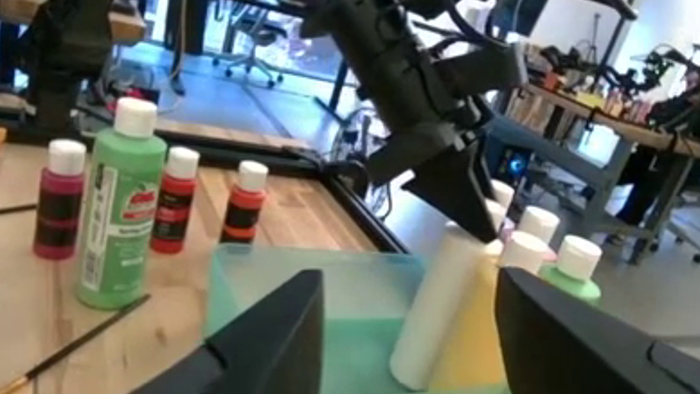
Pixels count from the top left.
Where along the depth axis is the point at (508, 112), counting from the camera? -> about 363.4 centimetres
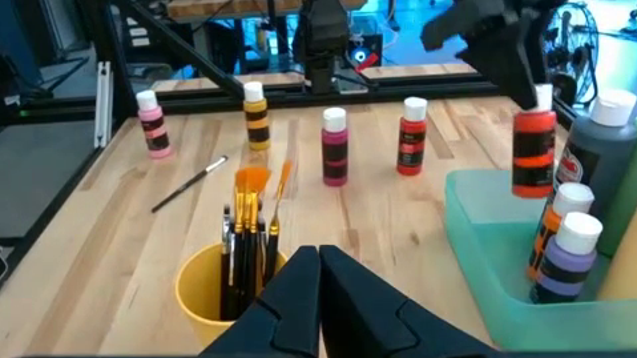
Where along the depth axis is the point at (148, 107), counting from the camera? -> about 60.3 centimetres
